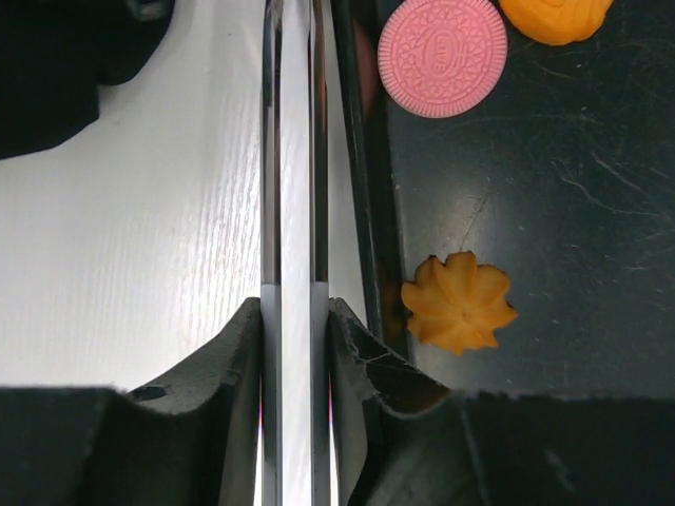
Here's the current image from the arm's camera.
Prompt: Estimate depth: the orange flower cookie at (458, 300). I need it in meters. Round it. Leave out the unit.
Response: 0.18

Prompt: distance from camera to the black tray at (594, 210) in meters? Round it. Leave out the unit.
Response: 0.18

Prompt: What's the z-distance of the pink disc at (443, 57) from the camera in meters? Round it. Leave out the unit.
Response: 0.17

